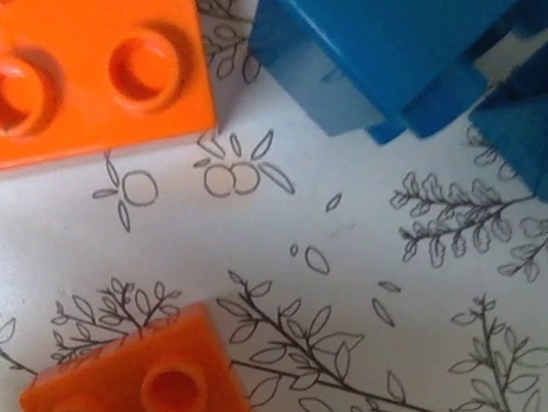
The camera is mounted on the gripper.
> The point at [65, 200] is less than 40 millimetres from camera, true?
No.
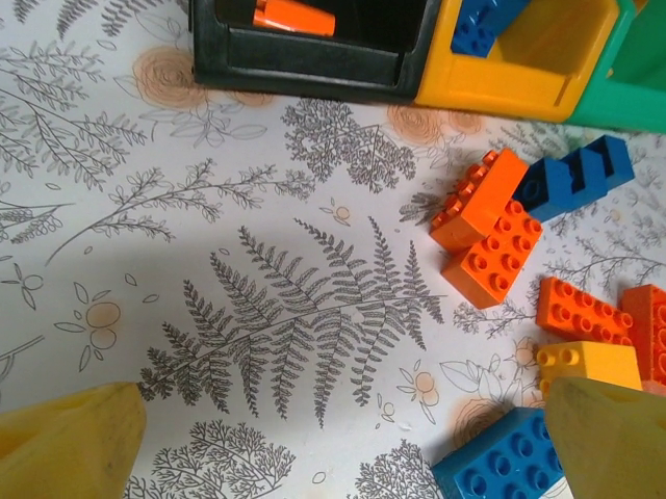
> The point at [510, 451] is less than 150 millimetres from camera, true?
No.
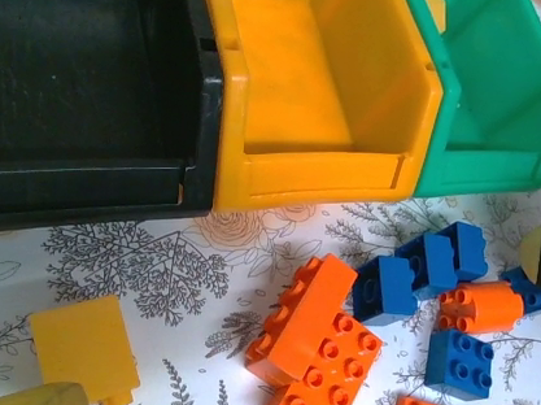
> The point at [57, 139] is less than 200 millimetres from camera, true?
No.
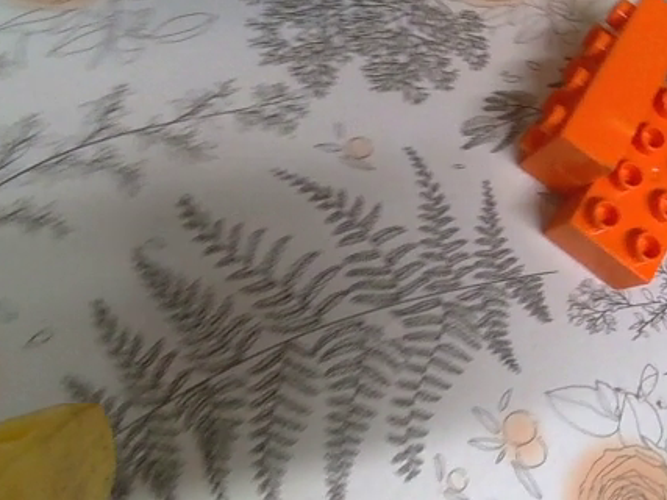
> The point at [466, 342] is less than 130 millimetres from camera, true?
No.
